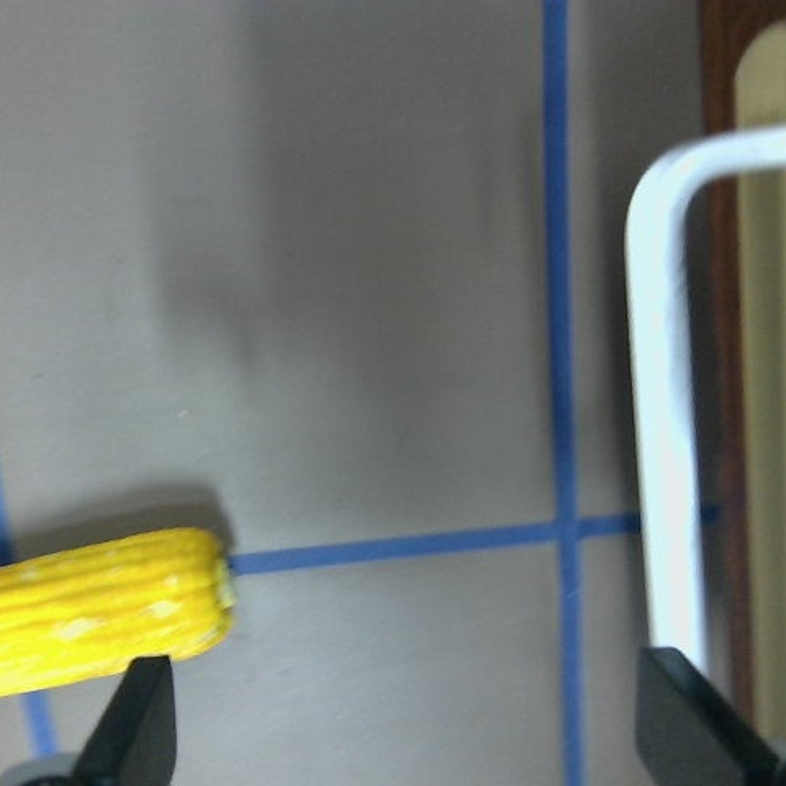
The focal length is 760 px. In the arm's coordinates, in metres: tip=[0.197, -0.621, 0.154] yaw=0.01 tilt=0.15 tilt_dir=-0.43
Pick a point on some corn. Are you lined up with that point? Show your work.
Corn: pixel (64, 618)
Spot straight below the gripper: (321, 467)
Offset right in the image ≈ -0.098 m
Offset up in the image ≈ -0.040 m
Image right, in the arm's axes = (cos(yaw), sin(yaw)) = (cos(0.01), sin(0.01)) = (1.000, 0.010)
Image up, in the arm's axes = (-sin(yaw), cos(yaw)) = (-0.010, 1.000)
Move = offset right × image right + offset up × image up = -0.098 × (1.000, 0.010) + (-0.040) × (-0.010, 1.000) = (-0.098, -0.041) m
Goal = tip + move = (0.197, -0.621) + (-0.098, -0.041) = (0.099, -0.662) m
Length of the move = √((-0.098)² + (-0.041)²) = 0.106 m
Lined up (within 0.02 m)? 0.106 ≥ 0.02, so no
